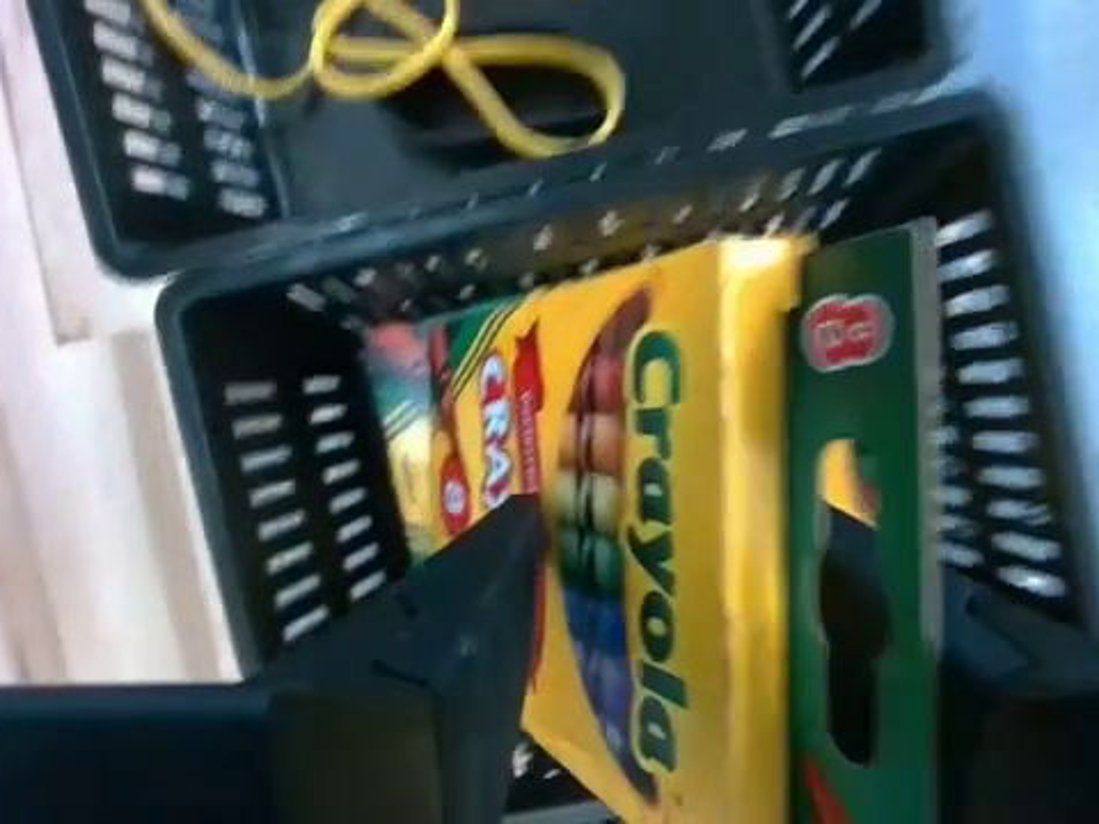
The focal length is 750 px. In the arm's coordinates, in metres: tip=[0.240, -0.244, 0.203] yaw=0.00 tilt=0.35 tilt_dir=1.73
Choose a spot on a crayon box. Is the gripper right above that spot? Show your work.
Crayon box: pixel (674, 504)
Where the gripper would land: (676, 537)
Error right in the image ≈ -0.001 m
Error up in the image ≈ 0.008 m
Image right, in the arm's axes = (cos(yaw), sin(yaw)) = (cos(0.00), sin(0.00)) = (1.000, 0.000)
Image up, in the arm's axes = (-sin(yaw), cos(yaw)) = (0.000, 1.000)
Move = error right × image right + error up × image up = -0.001 × (1.000, 0.000) + 0.008 × (0.000, 1.000) = (-0.001, 0.008) m
Target = tip + move = (0.240, -0.244) + (-0.001, 0.008) = (0.239, -0.236) m
Length of the move = √((-0.001)² + 0.008²) = 0.008 m
Lined up (within 0.02 m)? 0.008 < 0.02, so yes
